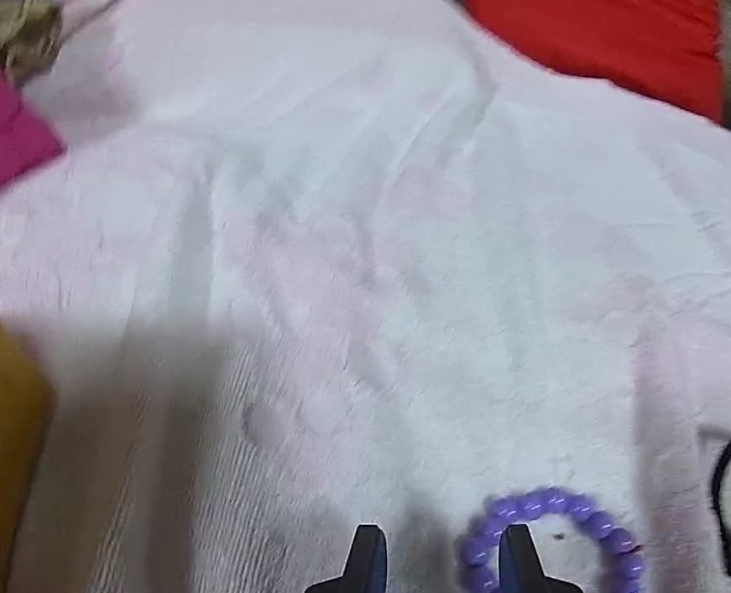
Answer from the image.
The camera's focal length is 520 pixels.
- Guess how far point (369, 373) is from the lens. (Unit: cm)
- The depth is 17.9cm.
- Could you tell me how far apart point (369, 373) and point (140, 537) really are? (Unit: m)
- Approximately 0.094m.
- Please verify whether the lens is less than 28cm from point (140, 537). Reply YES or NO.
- YES
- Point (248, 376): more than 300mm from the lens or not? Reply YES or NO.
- NO
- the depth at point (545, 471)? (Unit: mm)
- Looks like 156mm.
